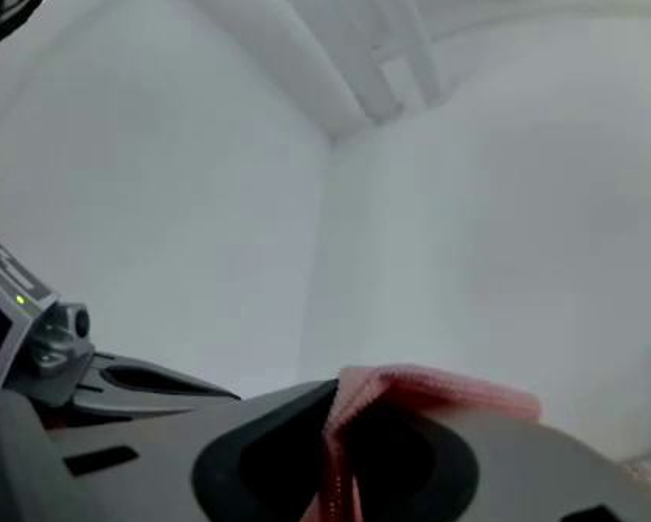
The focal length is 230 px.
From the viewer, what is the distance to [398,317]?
0.616 meters

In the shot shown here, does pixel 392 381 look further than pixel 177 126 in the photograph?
No

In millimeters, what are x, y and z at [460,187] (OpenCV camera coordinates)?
(407, -226, 628)

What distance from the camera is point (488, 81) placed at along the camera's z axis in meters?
0.670

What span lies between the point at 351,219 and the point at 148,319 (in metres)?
0.681

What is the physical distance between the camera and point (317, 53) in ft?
2.135

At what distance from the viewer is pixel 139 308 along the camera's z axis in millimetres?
430

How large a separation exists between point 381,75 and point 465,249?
67.5 centimetres

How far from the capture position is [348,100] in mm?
821

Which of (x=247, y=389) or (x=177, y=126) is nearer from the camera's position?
(x=177, y=126)

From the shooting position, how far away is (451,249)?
1.933ft

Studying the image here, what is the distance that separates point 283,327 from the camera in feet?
2.438

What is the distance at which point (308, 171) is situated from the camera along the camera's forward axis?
0.934m

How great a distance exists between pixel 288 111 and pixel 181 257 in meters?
0.726

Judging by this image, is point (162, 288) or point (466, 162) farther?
point (466, 162)

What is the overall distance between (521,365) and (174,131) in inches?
39.55

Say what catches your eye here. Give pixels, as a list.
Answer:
- pink cloth (442,392)

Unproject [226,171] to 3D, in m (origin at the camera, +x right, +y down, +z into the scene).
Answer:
(-0.289, -0.257, 0.633)
